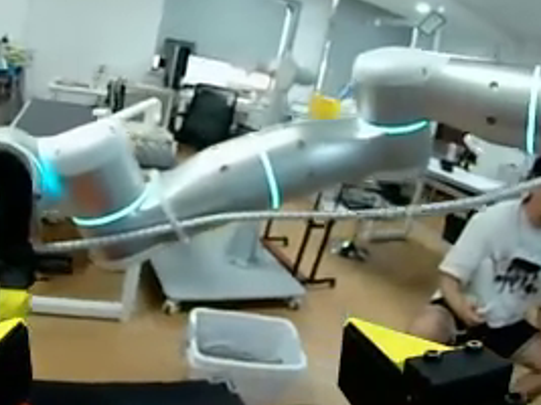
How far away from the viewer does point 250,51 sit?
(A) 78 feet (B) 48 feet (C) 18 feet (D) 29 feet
(C) 18 feet
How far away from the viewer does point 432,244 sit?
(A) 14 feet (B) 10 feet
(A) 14 feet
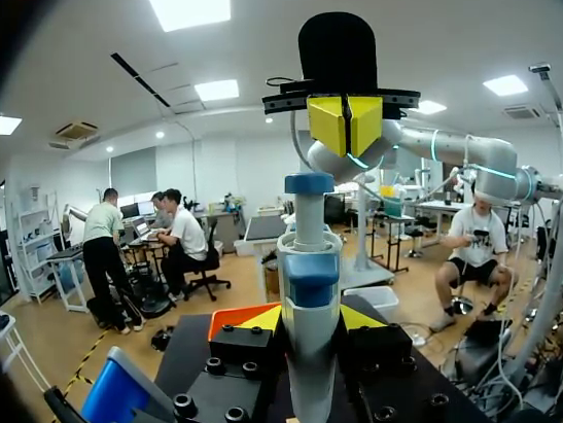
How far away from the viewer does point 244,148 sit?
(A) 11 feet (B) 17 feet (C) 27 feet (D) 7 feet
(B) 17 feet
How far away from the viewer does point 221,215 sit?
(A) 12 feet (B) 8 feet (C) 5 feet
(A) 12 feet
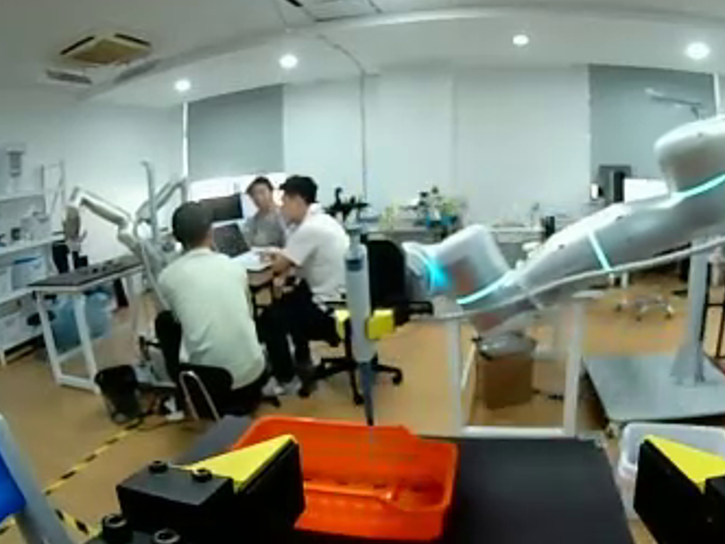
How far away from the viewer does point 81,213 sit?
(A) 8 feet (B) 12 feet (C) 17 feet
(A) 8 feet
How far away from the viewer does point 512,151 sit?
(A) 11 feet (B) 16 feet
(B) 16 feet
